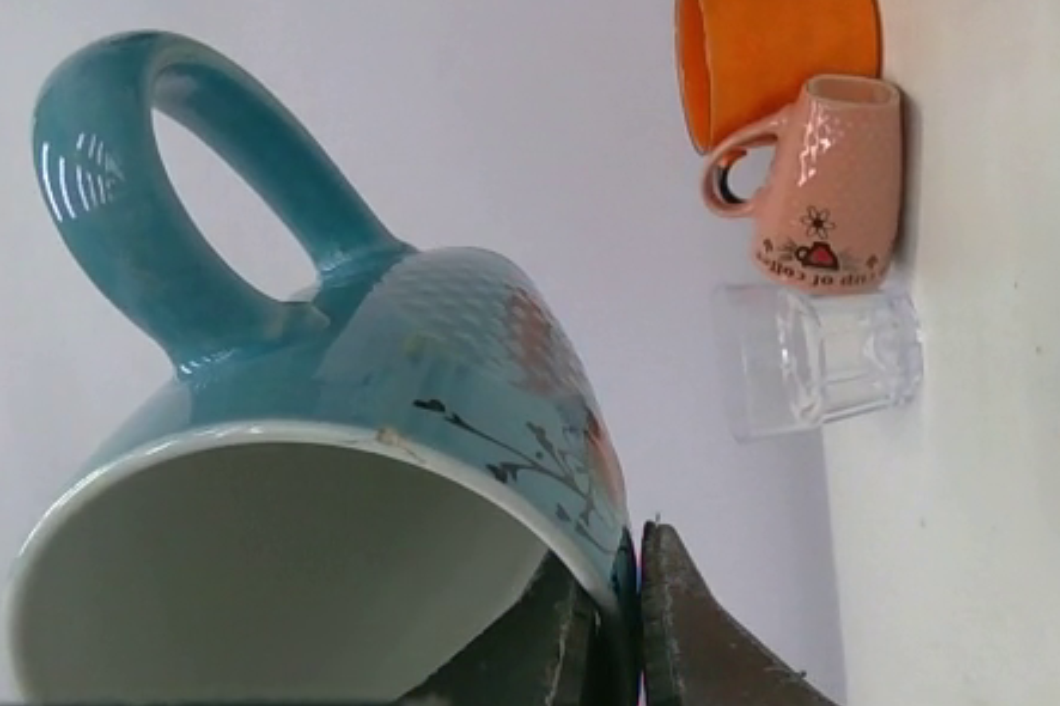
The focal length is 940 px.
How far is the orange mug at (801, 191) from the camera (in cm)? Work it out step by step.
Actual size ≈ 8.9 cm
Edges: (801, 92), (801, 288)
Size in pixels = 288 - 92 = 196 px
Distance from the camera = focal length · actual size / size in pixels = 940 · 8.9 / 196 = 42.7 cm
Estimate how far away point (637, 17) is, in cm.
62.1
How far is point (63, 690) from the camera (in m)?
0.121
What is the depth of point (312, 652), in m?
0.160
